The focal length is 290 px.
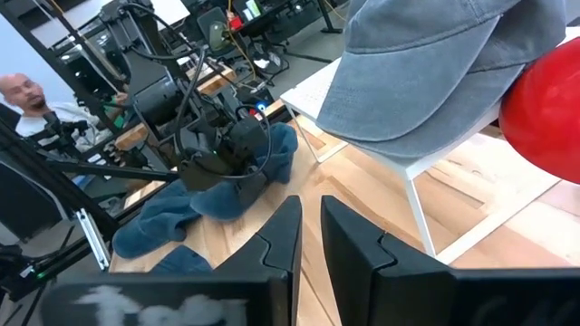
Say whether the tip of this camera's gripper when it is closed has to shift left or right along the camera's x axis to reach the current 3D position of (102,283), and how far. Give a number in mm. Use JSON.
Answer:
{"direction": "left", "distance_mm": 32}

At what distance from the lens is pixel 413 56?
0.744ft

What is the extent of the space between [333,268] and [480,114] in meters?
0.193

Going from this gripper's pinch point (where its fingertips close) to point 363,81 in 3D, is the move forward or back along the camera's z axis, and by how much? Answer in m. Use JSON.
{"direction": "forward", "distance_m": 0.134}

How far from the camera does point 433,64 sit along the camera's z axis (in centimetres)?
22.0

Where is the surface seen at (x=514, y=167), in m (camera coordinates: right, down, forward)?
(0.292, 0.006, 0.374)

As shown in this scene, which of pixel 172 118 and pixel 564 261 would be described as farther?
pixel 172 118

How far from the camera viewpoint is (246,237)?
20.28 inches

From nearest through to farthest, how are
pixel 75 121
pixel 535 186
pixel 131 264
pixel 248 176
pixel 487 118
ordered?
pixel 487 118, pixel 535 186, pixel 248 176, pixel 131 264, pixel 75 121

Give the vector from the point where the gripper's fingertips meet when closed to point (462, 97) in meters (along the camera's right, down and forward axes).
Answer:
(0.121, -0.067, 0.111)

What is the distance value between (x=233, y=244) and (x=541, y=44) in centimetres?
47.4

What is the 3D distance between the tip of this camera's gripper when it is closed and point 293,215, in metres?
0.024

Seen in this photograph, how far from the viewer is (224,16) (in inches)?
189.45

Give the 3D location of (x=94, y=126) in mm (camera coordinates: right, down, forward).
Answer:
(-1297, -241, 1966)

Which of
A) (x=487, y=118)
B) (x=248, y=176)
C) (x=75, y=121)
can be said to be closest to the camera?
(x=487, y=118)

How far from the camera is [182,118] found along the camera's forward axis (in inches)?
15.82

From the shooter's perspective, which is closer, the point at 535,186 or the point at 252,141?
the point at 535,186

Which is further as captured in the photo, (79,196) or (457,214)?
(79,196)

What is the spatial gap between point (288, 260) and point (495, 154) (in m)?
0.445

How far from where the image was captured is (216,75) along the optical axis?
1.872 meters

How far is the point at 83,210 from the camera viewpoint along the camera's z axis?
70.6 cm

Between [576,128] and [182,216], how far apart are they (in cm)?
60.8

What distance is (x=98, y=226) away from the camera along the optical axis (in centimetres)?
73.6

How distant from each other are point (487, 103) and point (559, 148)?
5.3 centimetres

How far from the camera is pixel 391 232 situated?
38.9 cm

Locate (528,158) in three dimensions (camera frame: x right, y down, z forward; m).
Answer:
(0.181, -0.002, 0.218)

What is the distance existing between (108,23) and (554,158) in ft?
1.841
